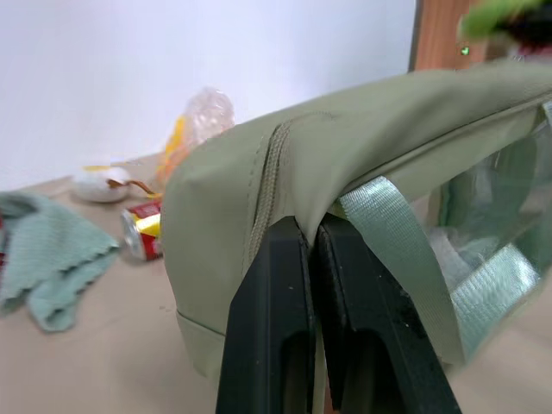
> What's the spatial distance between the spot at 305,228 and the pale strap at 392,241?
0.034 m
> Distance, the spot at 408,109 to the spot at 85,224?
0.328 m
> Tell me how far into the scene the spot at 378,266 sits, measured from the camera.
0.070 m
> Who's closer to the camera, the pale strap at 392,241 or the spot at 85,224?
The pale strap at 392,241
> Which is further into the scene, the spot at 349,15 or the spot at 408,109?
The spot at 349,15
> distance camera the spot at 305,228
0.090 m
